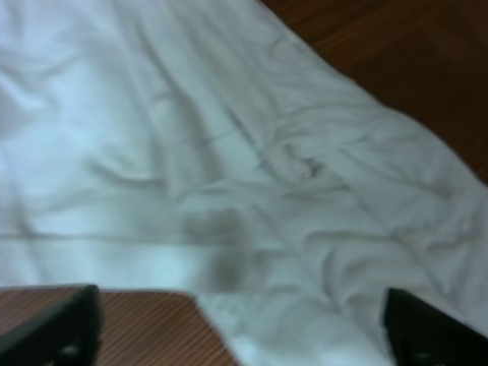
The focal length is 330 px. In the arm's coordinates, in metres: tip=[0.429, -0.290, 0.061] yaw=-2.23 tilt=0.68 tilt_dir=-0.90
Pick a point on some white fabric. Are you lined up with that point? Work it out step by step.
White fabric: at (165, 157)
Going straight down, the gripper lands at: (222, 285)
Gap right in the picture ≈ -0.031 m
Gap up in the picture ≈ 0.062 m
Picture right, in the arm's axes = (cos(yaw), sin(yaw)) = (cos(-2.23), sin(-2.23)) = (-0.612, -0.790)
Picture up, in the arm's axes = (-sin(yaw), cos(yaw)) = (0.790, -0.612)
Move = gap right × picture right + gap up × picture up = -0.031 × (-0.612, -0.790) + 0.062 × (0.790, -0.612) = (0.068, -0.013) m
Target = tip + move = (0.429, -0.290) + (0.068, -0.013) = (0.497, -0.303) m
Length of the move = √(0.068² + (-0.013)²) = 0.069 m
Lined up (within 0.02 m)? 0.069 ≥ 0.02, so no
